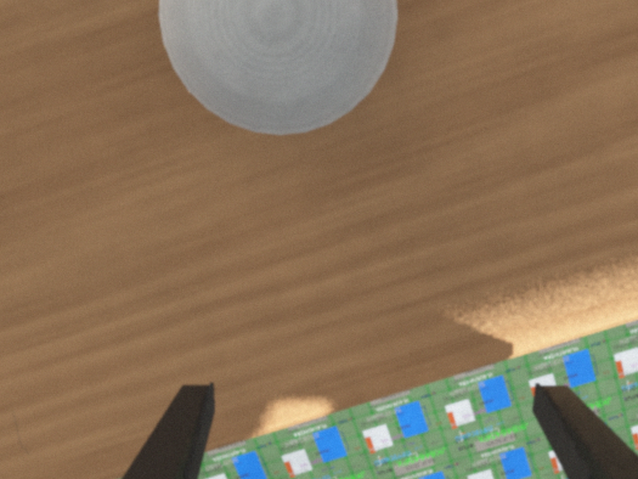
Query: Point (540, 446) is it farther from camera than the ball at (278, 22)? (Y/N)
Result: Y.
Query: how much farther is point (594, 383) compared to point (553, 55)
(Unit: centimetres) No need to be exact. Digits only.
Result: 101
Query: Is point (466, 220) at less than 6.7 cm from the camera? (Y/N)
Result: N.
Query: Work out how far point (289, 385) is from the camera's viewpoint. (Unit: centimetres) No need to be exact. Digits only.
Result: 16
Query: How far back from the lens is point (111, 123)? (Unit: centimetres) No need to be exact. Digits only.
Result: 14
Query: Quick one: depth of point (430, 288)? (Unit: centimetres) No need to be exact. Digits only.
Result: 15
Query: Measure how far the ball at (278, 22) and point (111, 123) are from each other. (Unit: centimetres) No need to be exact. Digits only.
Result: 6
